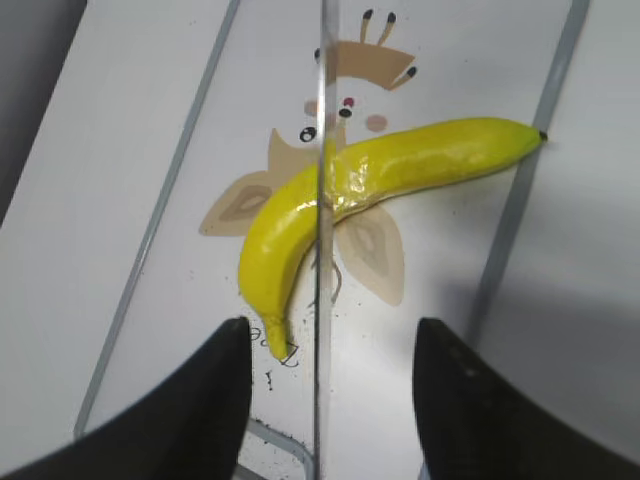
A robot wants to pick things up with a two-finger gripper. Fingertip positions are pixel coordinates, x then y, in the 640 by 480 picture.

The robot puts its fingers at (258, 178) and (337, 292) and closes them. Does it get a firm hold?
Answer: Yes

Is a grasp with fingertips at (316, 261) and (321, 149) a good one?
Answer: No

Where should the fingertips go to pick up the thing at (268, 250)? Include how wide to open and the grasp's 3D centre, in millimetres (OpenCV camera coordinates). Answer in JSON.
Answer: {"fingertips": [[292, 160], [369, 238]], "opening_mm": 67, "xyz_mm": [4, -16, 278]}

